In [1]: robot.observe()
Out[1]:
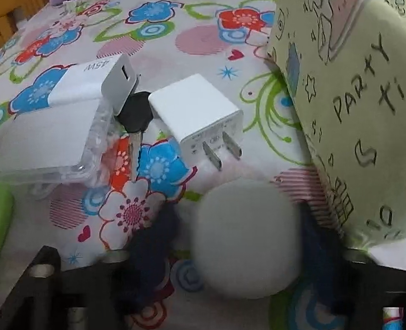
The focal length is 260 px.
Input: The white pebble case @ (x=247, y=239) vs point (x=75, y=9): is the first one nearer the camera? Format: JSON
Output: {"value": true}
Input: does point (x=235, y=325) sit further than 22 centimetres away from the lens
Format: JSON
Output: {"value": false}
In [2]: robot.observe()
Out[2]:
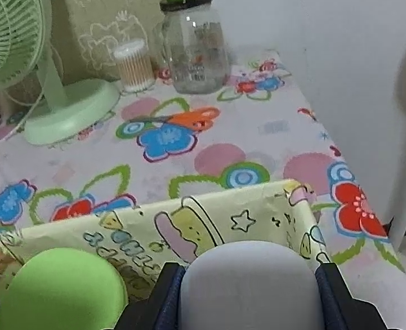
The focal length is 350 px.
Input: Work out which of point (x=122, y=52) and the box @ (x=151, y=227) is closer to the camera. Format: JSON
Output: {"value": "box @ (x=151, y=227)"}
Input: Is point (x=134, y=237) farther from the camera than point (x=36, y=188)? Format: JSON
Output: {"value": false}
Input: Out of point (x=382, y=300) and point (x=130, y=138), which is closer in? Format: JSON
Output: {"value": "point (x=382, y=300)"}
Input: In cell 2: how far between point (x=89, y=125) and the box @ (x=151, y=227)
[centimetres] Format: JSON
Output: {"value_cm": 34.8}
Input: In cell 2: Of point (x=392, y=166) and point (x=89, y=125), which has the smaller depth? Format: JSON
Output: {"value": "point (x=89, y=125)"}
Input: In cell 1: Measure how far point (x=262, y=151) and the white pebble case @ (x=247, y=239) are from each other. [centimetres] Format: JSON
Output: {"value_cm": 6.2}
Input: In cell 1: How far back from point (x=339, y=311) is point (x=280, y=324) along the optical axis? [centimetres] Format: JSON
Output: {"value_cm": 3.3}
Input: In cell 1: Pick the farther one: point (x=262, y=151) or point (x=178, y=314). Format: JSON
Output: {"value": "point (x=262, y=151)"}
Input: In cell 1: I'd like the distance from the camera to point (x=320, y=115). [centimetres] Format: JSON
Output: {"value_cm": 10.7}
